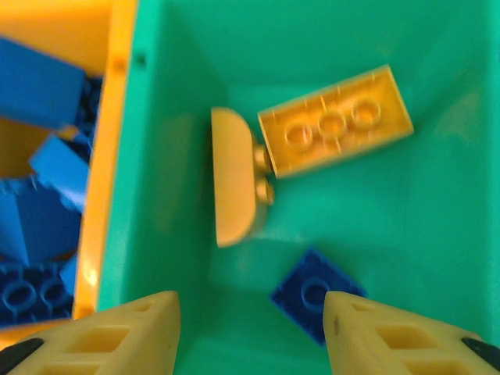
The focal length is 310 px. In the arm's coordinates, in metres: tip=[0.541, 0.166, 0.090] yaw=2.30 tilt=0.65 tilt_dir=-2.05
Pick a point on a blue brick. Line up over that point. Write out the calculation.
Blue brick: pixel (299, 297)
Spot straight below the gripper: (281, 281)
Error right in the image ≈ 0.007 m
Error up in the image ≈ -0.007 m
Image right, in the arm's axes = (cos(yaw), sin(yaw)) = (cos(2.30), sin(2.30)) = (-0.666, 0.746)
Image up, in the arm's axes = (-sin(yaw), cos(yaw)) = (-0.746, -0.666)
Move = error right × image right + error up × image up = 0.007 × (-0.666, 0.746) + (-0.007) × (-0.746, -0.666) = (0.001, 0.010) m
New position = tip + move = (0.541, 0.166) + (0.001, 0.010) = (0.542, 0.176) m
Distance to move = √(0.001² + 0.010²) = 0.010 m
Already lined up (within 0.02 m)? 0.010 < 0.02, so yes
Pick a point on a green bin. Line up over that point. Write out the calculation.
Green bin: pixel (405, 214)
Spot straight below the gripper: (281, 281)
Error right in the image ≈ 0.059 m
Error up in the image ≈ 0.032 m
Image right, in the arm's axes = (cos(yaw), sin(yaw)) = (cos(2.30), sin(2.30)) = (-0.666, 0.746)
Image up, in the arm's axes = (-sin(yaw), cos(yaw)) = (-0.746, -0.666)
Move = error right × image right + error up × image up = 0.059 × (-0.666, 0.746) + 0.032 × (-0.746, -0.666) = (-0.063, 0.023) m
New position = tip + move = (0.541, 0.166) + (-0.063, 0.023) = (0.478, 0.189) m
Distance to move = √((-0.063)² + 0.023²) = 0.067 m
Already lined up (within 0.02 m)? 0.067 ≥ 0.02, so no
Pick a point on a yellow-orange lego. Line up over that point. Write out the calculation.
Yellow-orange lego: pixel (358, 115)
Spot straight below the gripper: (281, 281)
Error right in the image ≈ 0.037 m
Error up in the image ≈ 0.074 m
Image right, in the arm's axes = (cos(yaw), sin(yaw)) = (cos(2.30), sin(2.30)) = (-0.666, 0.746)
Image up, in the arm's axes = (-sin(yaw), cos(yaw)) = (-0.746, -0.666)
Move = error right × image right + error up × image up = 0.037 × (-0.666, 0.746) + 0.074 × (-0.746, -0.666) = (-0.080, -0.022) m
New position = tip + move = (0.541, 0.166) + (-0.080, -0.022) = (0.461, 0.144) m
Distance to move = √((-0.080)² + (-0.022)²) = 0.083 m
Already lined up (within 0.02 m)? 0.083 ≥ 0.02, so no
